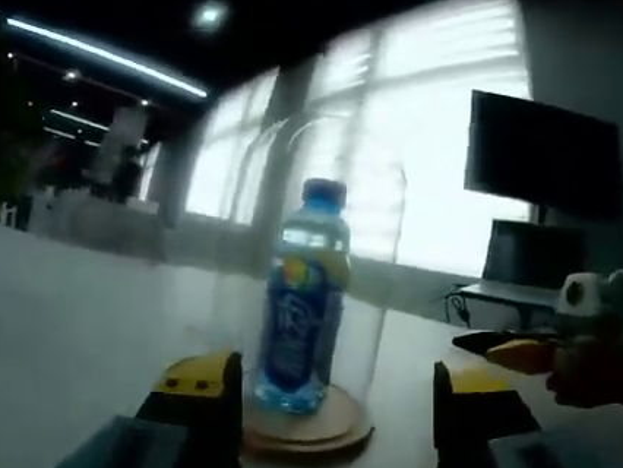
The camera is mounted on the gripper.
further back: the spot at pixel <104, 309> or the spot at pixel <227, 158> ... the spot at pixel <227, 158>
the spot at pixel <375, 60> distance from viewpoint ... 203.0 centimetres
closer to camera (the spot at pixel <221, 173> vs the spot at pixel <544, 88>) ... the spot at pixel <544, 88>
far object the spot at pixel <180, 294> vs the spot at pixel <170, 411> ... the spot at pixel <180, 294>
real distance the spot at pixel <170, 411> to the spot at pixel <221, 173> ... 354.6 centimetres
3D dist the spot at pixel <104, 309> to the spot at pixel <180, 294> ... 25.4 centimetres
